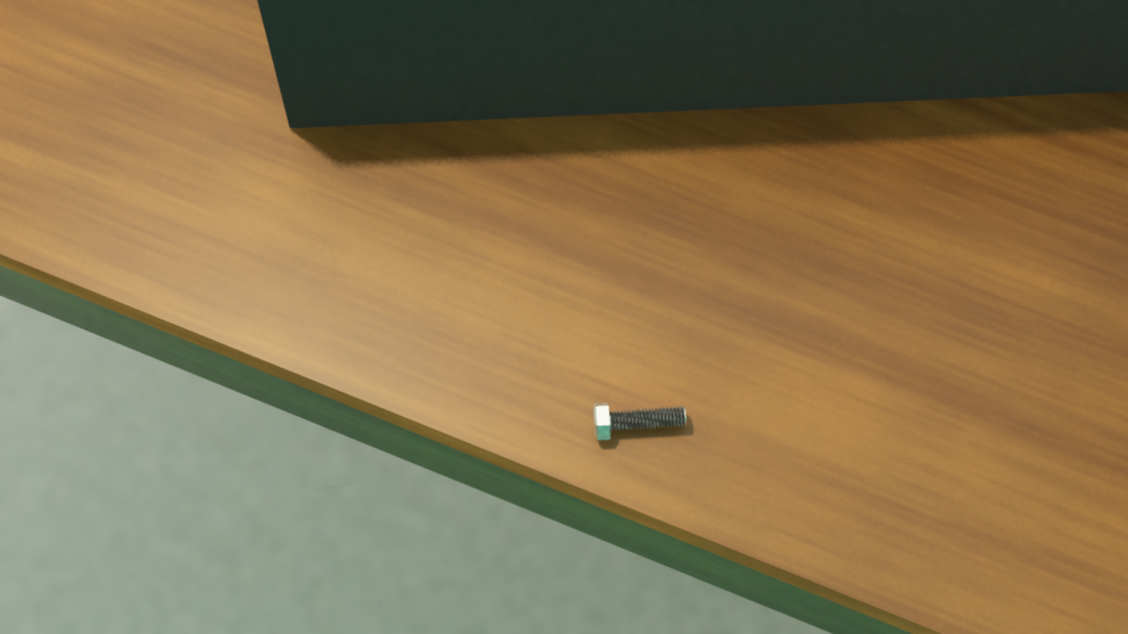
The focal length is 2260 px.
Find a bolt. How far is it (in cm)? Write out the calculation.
Location: (634, 418)
Opposite edges: (594, 421), (686, 421)
Span in the image = 686 - 594 = 92 px
True span ≈ 2.1 cm
Distance = focal length * true span / span in the image = 2260 * 2.1 / 92 = 51.6 cm
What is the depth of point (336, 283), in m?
0.535
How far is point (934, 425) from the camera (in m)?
0.522
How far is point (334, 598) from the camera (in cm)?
112.8
